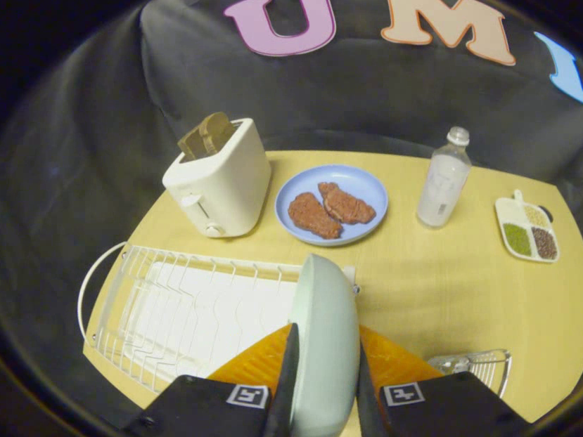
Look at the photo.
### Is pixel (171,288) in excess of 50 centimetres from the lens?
Nope

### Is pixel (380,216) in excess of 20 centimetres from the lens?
Yep

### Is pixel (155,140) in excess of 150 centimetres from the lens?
Nope

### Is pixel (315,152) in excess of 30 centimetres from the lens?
Yep

